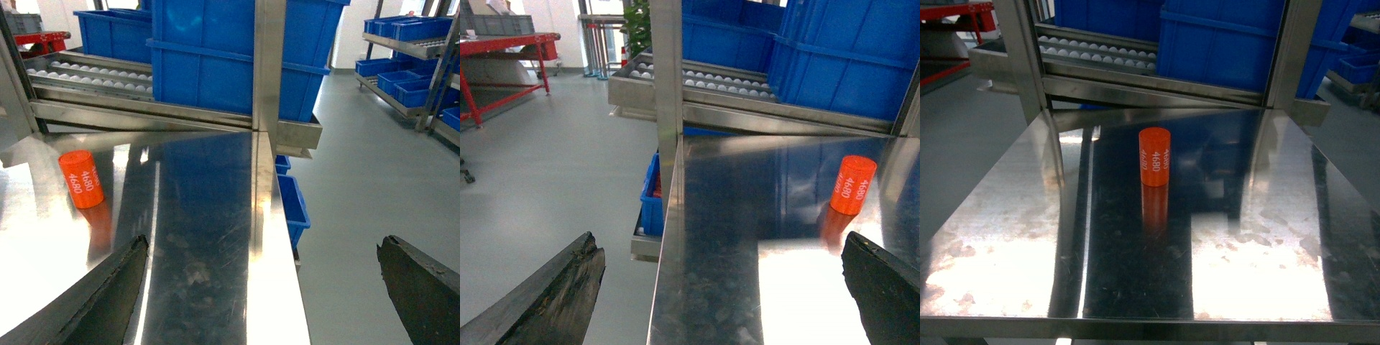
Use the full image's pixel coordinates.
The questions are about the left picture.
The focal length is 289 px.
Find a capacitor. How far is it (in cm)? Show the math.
Location: (82, 178)
Edge pixels: (73, 151), (90, 207)
Size in the image = √((90 − 73)² + (207 − 151)²) = 59 px
Real size ≈ 9.3 cm
Depth = focal length × real size ÷ size in the image = 289 × 9.3 ÷ 59 = 45.6 cm
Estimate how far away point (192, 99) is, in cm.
80.9
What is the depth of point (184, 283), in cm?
33.7
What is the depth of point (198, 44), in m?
0.734
